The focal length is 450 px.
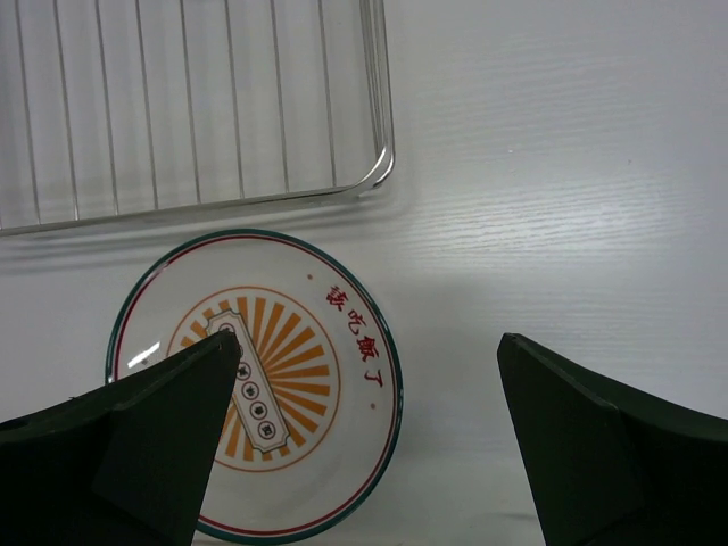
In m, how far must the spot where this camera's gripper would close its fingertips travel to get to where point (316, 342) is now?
0.142

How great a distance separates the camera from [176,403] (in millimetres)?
104

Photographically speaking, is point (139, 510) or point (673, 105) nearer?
point (139, 510)

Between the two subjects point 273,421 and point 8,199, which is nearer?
point 273,421

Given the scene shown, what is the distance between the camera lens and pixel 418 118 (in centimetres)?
27.7

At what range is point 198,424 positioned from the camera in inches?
4.58

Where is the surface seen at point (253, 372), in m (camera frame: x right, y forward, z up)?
(-0.078, 0.294, -0.062)

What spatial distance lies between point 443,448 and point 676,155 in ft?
0.722

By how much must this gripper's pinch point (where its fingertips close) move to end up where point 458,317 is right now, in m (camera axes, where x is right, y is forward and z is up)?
(0.056, 0.126, -0.003)

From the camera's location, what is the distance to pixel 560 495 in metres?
0.102

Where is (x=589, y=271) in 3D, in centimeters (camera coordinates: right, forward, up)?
(12.8, 26.1, 0.4)

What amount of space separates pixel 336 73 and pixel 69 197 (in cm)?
21.2

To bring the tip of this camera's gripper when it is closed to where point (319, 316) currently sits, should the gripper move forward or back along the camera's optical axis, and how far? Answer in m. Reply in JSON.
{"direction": "forward", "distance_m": 0.135}

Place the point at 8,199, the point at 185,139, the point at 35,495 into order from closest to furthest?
the point at 35,495 < the point at 185,139 < the point at 8,199

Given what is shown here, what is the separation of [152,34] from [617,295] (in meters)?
0.348

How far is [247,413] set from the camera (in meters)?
0.295

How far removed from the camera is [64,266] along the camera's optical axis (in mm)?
324

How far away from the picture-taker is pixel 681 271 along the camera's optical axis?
0.829 ft

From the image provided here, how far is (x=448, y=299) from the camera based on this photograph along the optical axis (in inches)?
10.87

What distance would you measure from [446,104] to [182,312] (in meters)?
0.217

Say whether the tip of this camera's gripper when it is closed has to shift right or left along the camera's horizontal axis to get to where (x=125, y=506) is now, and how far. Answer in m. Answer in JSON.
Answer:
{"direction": "left", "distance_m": 0.043}

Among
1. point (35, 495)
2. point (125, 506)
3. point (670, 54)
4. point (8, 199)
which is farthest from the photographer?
point (8, 199)

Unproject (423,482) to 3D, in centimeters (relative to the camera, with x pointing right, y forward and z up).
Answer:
(3.2, 28.1, -12.9)

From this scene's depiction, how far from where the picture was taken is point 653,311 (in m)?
0.256

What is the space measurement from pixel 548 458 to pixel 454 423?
0.174m

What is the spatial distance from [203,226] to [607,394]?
27.4 centimetres

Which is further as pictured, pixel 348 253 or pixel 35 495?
pixel 348 253
